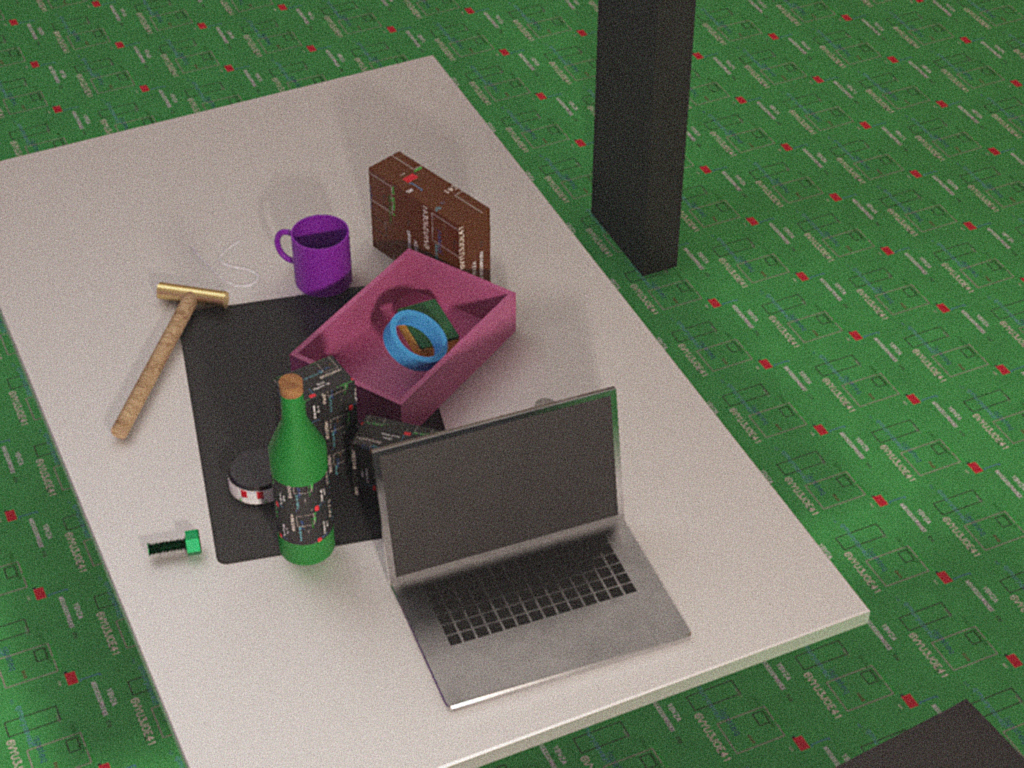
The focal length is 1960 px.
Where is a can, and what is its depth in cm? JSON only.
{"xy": [251, 477], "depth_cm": 273.0}
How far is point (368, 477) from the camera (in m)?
2.720
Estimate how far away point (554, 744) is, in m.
3.195
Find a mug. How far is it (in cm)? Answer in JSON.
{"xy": [319, 254], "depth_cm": 302.2}
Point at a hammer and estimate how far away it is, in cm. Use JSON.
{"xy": [165, 346], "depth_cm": 295.4}
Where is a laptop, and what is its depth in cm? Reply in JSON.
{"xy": [519, 551], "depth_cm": 266.0}
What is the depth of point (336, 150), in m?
3.379
